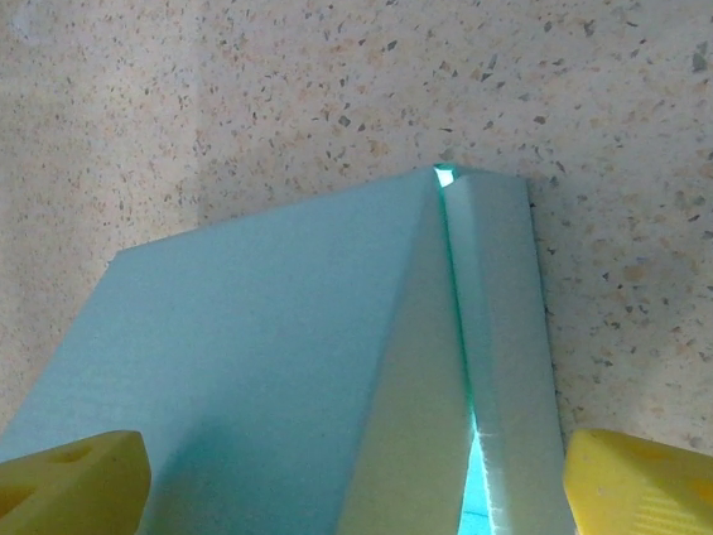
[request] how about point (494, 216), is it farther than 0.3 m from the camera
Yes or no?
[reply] no
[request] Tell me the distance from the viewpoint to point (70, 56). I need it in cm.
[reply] 27.3 cm
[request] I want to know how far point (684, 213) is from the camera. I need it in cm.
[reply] 11.4 cm
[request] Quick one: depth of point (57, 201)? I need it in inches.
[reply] 12.1 in
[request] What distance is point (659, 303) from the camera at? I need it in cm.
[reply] 11.9 cm
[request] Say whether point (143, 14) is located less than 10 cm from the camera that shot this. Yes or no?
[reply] no
